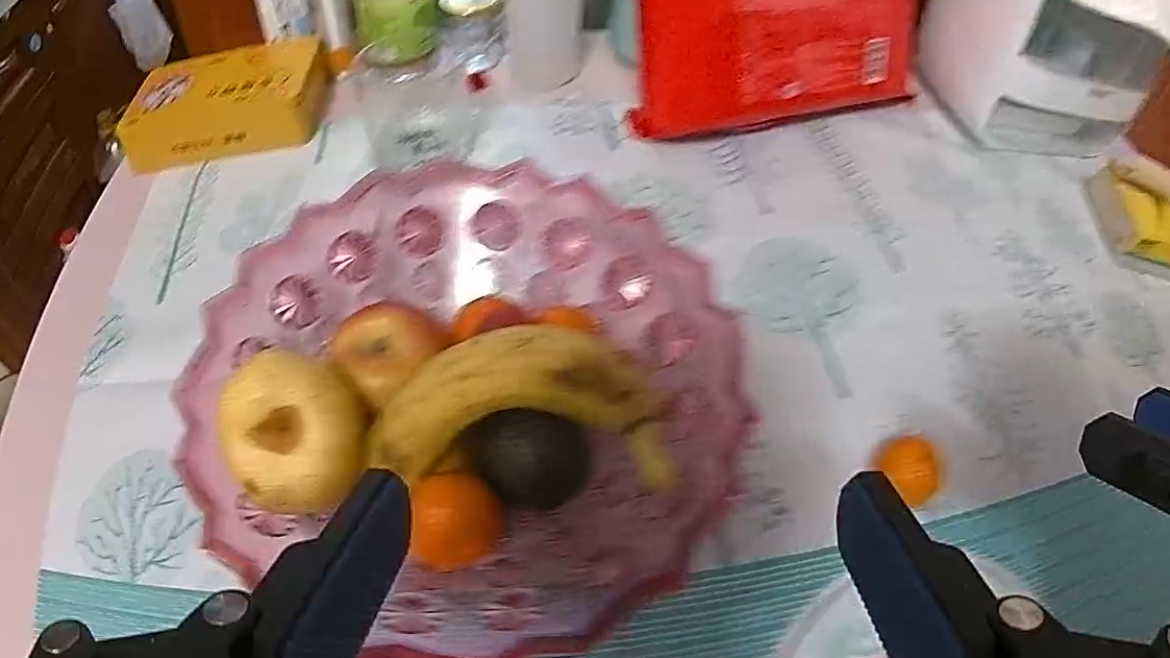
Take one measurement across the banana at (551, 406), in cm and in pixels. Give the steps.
Physical size ≈ 11.7 cm
Edge pixels: (389, 400), (659, 410)
Size in the image = √((659 - 389)² + (410 - 400)²) = 270 px
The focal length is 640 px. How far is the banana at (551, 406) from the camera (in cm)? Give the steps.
Depth = focal length × physical size / size in the image = 640 × 11.7 / 270 = 27.7 cm
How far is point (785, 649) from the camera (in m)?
0.28
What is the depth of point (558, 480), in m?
0.28
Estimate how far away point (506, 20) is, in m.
0.49
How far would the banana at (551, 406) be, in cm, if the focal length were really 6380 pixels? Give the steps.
Depth = focal length × physical size / size in the image = 6380 × 11.7 / 270 = 276.5 cm
